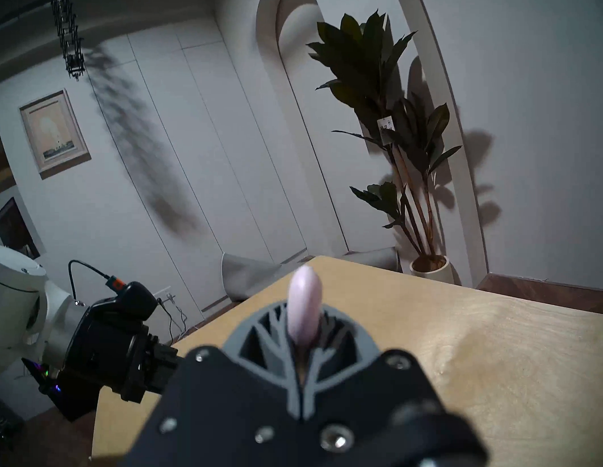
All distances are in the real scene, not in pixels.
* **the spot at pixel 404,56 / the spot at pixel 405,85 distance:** 134 millimetres
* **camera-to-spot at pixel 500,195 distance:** 1321 millimetres
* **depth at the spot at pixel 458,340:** 324 millimetres
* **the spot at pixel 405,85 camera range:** 1265 millimetres
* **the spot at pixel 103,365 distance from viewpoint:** 245 millimetres
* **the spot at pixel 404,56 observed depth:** 1194 millimetres
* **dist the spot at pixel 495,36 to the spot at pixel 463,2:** 218 millimetres
